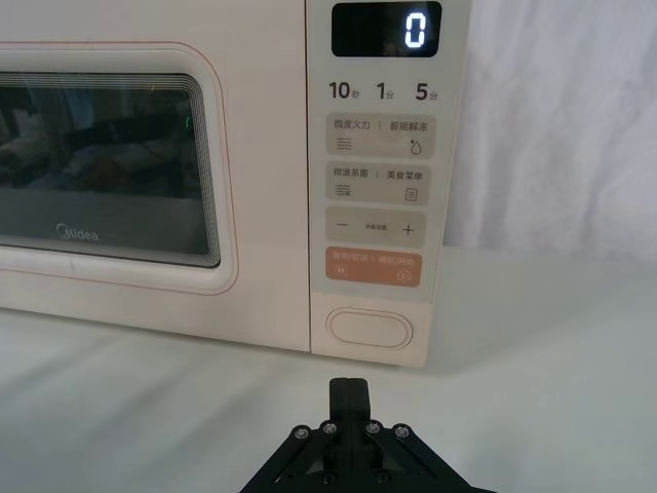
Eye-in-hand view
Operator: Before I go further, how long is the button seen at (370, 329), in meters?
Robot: Roughly 0.056 m.
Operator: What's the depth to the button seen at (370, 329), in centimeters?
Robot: It's about 26.9 cm away.
